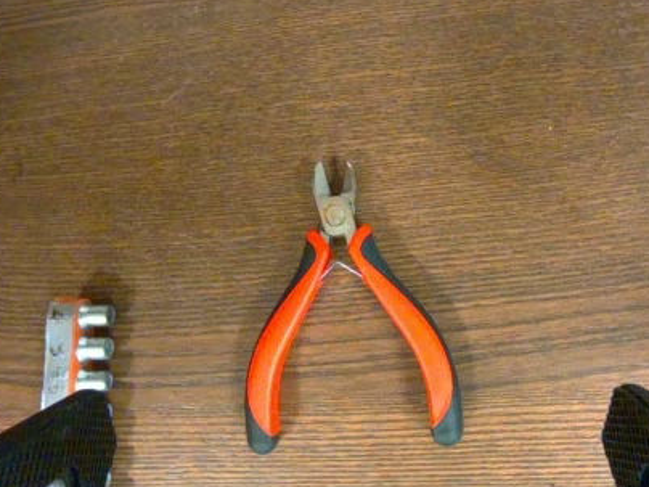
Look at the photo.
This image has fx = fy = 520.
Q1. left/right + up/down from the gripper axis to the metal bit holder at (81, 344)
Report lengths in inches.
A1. 4.2 to the left / 2.1 down

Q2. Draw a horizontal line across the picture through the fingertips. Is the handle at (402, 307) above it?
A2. yes

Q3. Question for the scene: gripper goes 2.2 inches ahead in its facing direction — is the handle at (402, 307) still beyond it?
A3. yes

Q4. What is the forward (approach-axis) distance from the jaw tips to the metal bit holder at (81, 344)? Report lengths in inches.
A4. 3.4

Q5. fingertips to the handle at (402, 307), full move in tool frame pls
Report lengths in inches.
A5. 0.6 to the right / 1.3 down / 3.2 forward

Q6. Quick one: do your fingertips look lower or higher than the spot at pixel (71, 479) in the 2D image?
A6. higher

